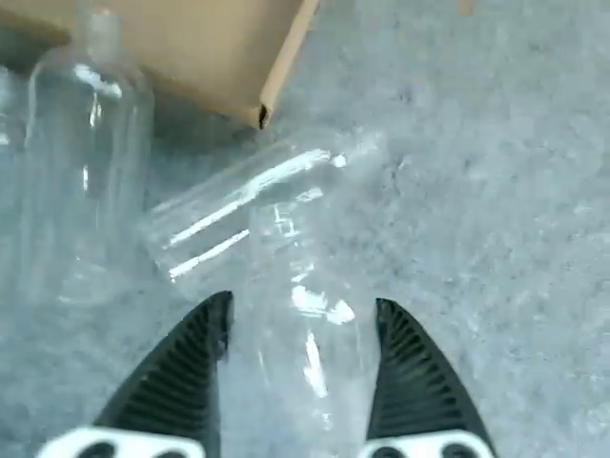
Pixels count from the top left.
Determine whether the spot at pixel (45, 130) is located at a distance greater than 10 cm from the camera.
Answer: yes
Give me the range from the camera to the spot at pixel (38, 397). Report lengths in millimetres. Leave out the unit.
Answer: 189
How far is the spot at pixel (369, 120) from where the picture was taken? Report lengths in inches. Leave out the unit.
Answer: 8.5
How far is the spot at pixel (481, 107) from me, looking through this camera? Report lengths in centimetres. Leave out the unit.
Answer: 22.5
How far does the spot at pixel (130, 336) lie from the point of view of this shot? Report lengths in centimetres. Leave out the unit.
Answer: 19.6
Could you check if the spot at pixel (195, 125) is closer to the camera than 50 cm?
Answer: yes
